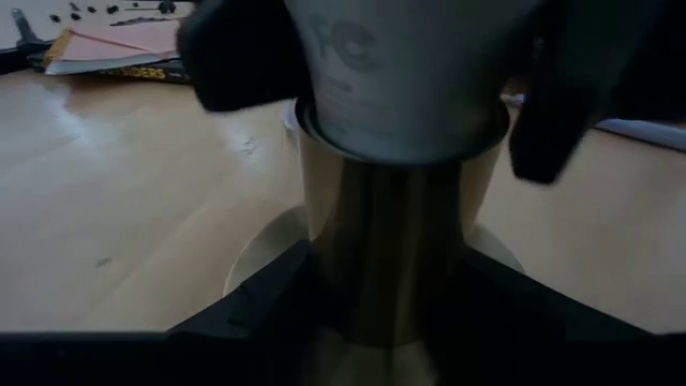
How much should the end effector move right or left, up or down, and forward or back to get to the book at (91, 48)? Use cm. Round it.
It's 26cm left, 8cm up and 27cm forward.
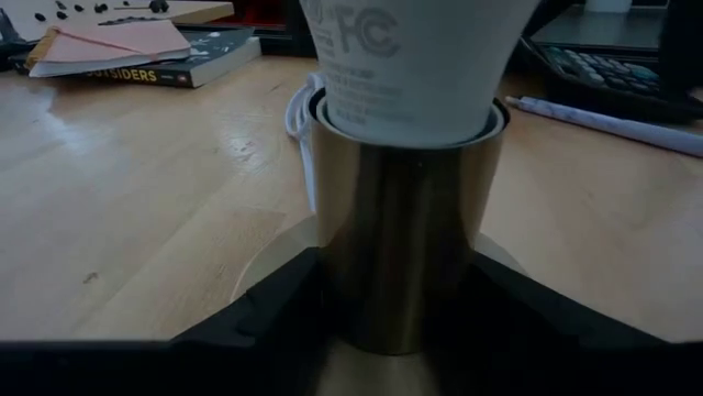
How much should the end effector move right or left, up or down, and forward or back to get to the book at (79, 48)? Use cm. Round it.
It's 27cm left, 8cm up and 27cm forward.
